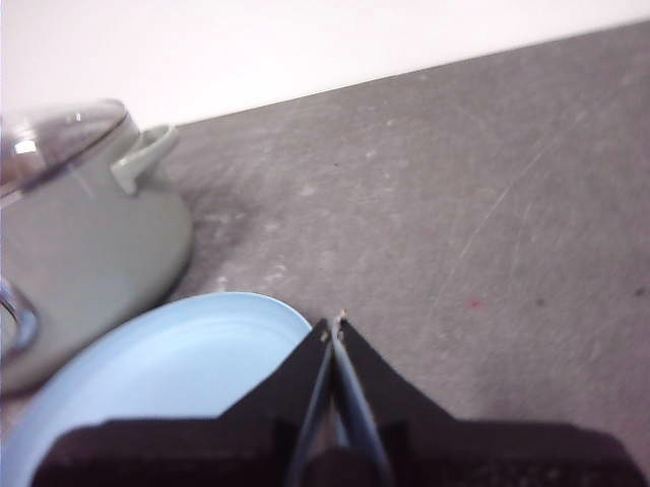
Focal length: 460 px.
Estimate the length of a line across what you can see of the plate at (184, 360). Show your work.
Real size ≈ 18.6 cm
Edge pixels: (15, 426), (302, 318)
Size in pixels = √((302 − 15)² + (426 − 318)²) = 307 px
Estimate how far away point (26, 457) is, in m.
0.27
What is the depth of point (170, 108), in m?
0.82
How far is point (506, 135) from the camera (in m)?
0.45
